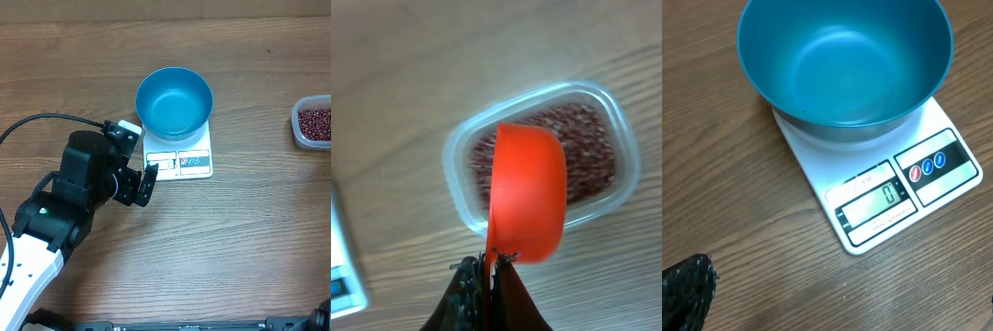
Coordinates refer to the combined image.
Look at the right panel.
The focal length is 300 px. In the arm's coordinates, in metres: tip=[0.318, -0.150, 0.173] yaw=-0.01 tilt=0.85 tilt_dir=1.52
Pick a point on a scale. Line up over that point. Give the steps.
Scale: at (883, 197)
Spot straight below the gripper: (847, 284)
Gap right in the image ≈ 0.029 m
Gap up in the image ≈ 0.074 m
Image right, in the arm's axes = (cos(yaw), sin(yaw)) = (cos(-0.01), sin(-0.01)) = (1.000, -0.010)
Image up, in the arm's axes = (-sin(yaw), cos(yaw)) = (0.010, 1.000)
Move = gap right * image right + gap up * image up = 0.029 * (1.000, -0.010) + 0.074 * (0.010, 1.000) = (0.030, 0.074) m
Target = tip + move = (0.318, -0.150) + (0.030, 0.074) = (0.348, -0.076) m
Length of the move = sqrt(0.030^2 + 0.074^2) = 0.080 m
Lined up to begin with (within 0.02 m)? 0.080 >= 0.02, so no
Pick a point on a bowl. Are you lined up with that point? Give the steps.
Bowl: at (842, 64)
Spot straight below the gripper: (847, 284)
Gap right in the image ≈ -0.012 m
Gap up in the image ≈ 0.200 m
Image right, in the arm's axes = (cos(yaw), sin(yaw)) = (cos(-0.01), sin(-0.01)) = (1.000, -0.010)
Image up, in the arm's axes = (-sin(yaw), cos(yaw)) = (0.010, 1.000)
Move = gap right * image right + gap up * image up = -0.012 * (1.000, -0.010) + 0.200 * (0.010, 1.000) = (-0.010, 0.200) m
Target = tip + move = (0.318, -0.150) + (-0.010, 0.200) = (0.308, 0.050) m
Length of the move = sqrt((-0.010)^2 + 0.200^2) = 0.200 m
Lined up (within 0.02 m)? 0.200 >= 0.02, so no
